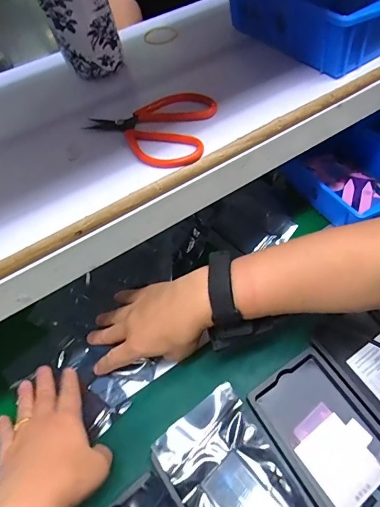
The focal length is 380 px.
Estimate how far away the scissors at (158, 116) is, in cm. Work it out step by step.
Edges: (83, 129), (200, 93)
Real size across the line of sight ≈ 11.6 cm
Size in the image = √((200 − 83)² + (129 − 93)²) = 122 px
Depth = focal length × real size / size in the image = 380 × 11.6 / 122 = 36.1 cm
